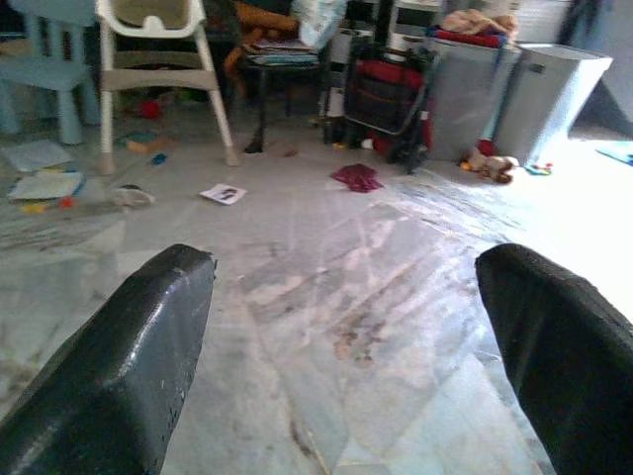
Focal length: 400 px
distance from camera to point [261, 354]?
40.7 inches

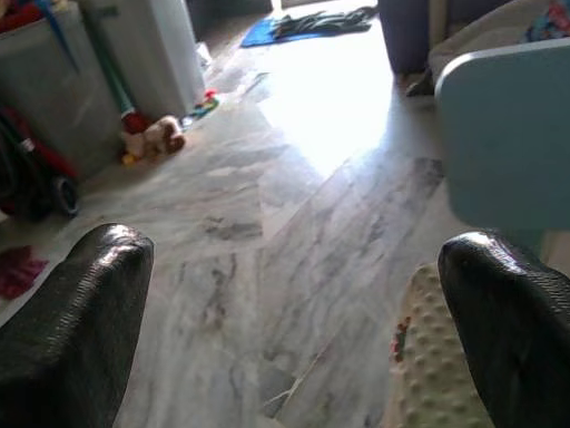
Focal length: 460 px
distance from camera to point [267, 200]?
55.4 inches

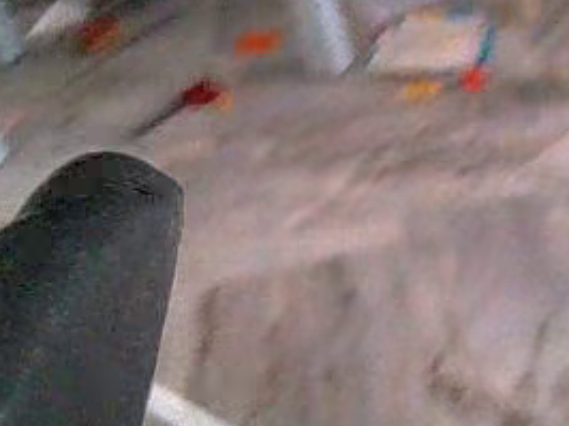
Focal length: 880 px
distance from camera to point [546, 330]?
44.4 inches

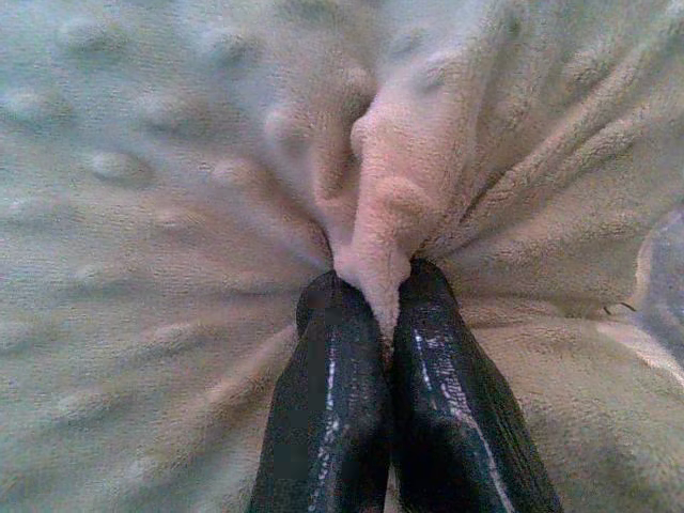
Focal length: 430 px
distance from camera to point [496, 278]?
3.9 inches

